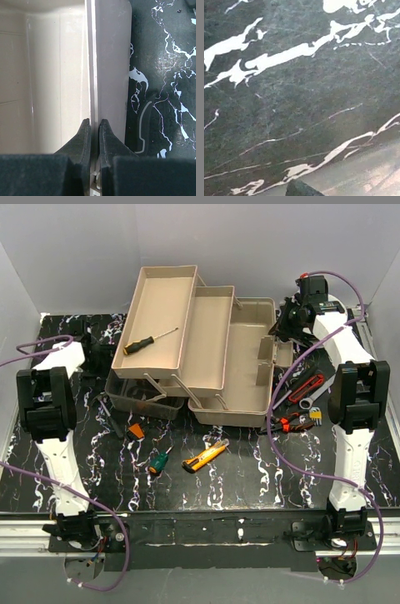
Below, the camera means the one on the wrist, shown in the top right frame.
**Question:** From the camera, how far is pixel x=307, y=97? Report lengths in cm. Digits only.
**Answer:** 17.4

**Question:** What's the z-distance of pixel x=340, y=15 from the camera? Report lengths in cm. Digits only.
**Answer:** 14.1

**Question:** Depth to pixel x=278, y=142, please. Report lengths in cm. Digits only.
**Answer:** 19.4

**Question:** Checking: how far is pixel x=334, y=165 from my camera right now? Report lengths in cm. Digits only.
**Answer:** 26.9

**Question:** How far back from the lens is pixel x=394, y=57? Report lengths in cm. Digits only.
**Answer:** 18.8

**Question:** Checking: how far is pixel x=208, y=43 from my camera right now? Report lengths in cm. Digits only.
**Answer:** 11.3

